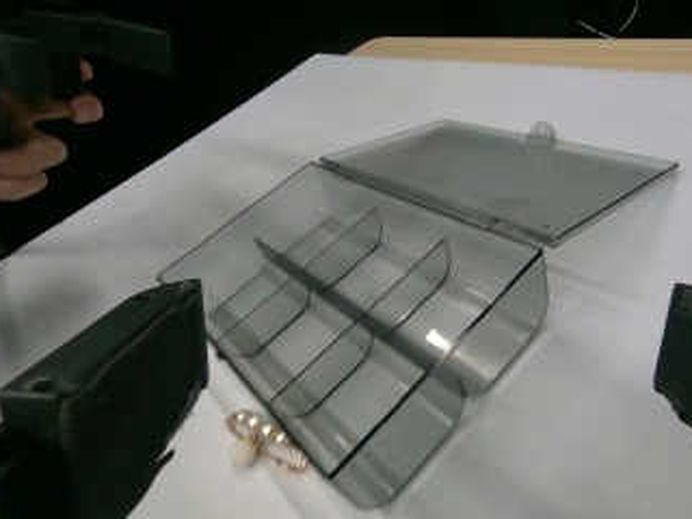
### The box near (x=357, y=314) is how far from the camera (centimeters)? Tell me briefly.
I'd estimate 24.7 cm.

### 50 cm: is pixel (x=364, y=191) farther than that from the camera? (Y/N)
N.

### please estimate depth for pixel (x=370, y=457)
I need it in centimeters. Tell me briefly.
16.5 cm, roughly.

### Please report the distance between the lens and pixel (x=251, y=137). I need it in centimeters. Tell me briefly.
Around 51.5 cm.

### am i right that pixel (x=193, y=256) is further from camera than pixel (x=264, y=448)
(Y/N)
Y.

